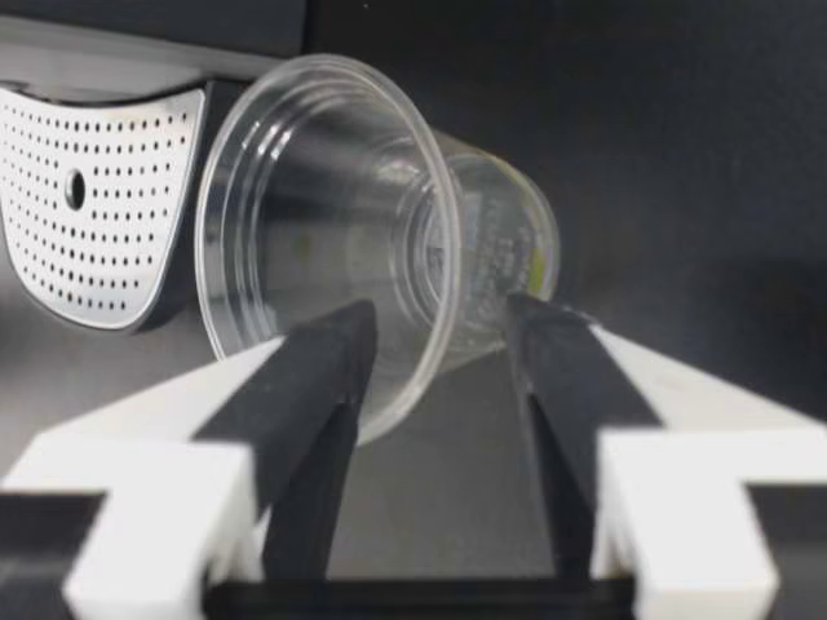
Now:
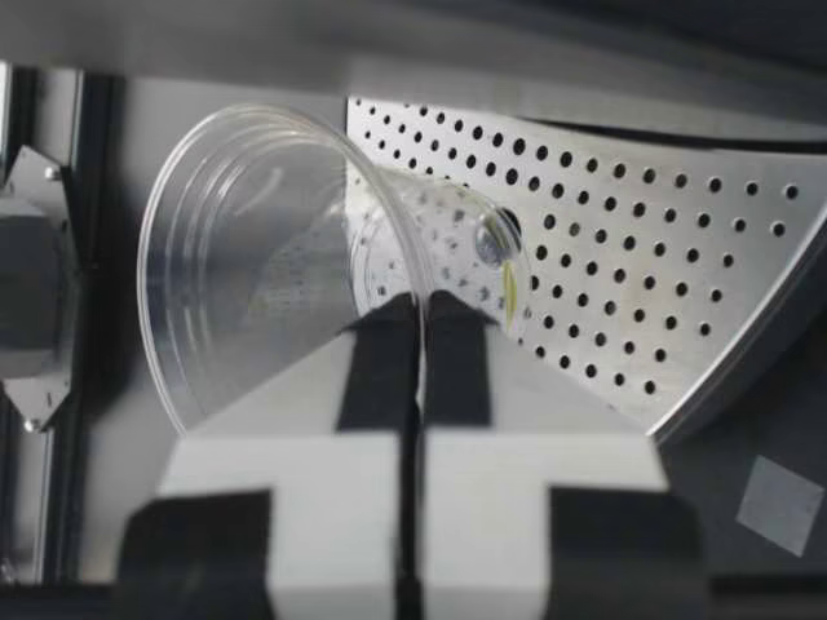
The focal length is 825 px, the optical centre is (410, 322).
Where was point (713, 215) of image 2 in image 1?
[159, 141]
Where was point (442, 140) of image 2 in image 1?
[39, 133]
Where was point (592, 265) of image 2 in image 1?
[121, 193]
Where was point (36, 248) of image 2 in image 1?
out of view
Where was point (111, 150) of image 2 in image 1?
out of view
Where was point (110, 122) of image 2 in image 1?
out of view
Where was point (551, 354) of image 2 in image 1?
[106, 258]
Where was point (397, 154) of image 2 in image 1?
[21, 151]
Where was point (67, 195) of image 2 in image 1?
out of view
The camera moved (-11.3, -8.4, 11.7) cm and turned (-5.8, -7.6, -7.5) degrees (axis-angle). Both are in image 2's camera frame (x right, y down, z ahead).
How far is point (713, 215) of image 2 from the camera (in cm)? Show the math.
In image 1: (159, 141)
Lens distortion: small
Without the rotation = (159, 141) rotated by (5.8, 7.6, 7.5) degrees = (300, 33)
Parallax in x = 300 − 713 = -413 px
Pixels from centre = 300 − 410 = -110 px
Depth = (focal length × move right − pixels from centre × move ahead) ÷ parallax = (825 × (-11.3) − (-110) × 11.7) ÷ (-413) = (-9322.5 − (-1287)) ÷ (-413) = -8035.5 ÷ (-413) = 19.5 cm
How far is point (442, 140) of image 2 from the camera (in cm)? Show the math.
In image 1: (39, 133)
Lens distortion: small
Without the rotation = (39, 133) rotated by (5.8, 7.6, 7.5) degrees = (187, 14)
Parallax in x = 187 − 442 = -255 px
Pixels from centre = 187 − 410 = -223 px
Depth = (focal length × move right − pixels from centre × move ahead) ÷ parallax = (825 × (-11.3) − (-223) × 11.7) ÷ (-255) = (-9322.5 − (-2609.1)) ÷ (-255) = -6713.4 ÷ (-255) = 26.3 cm
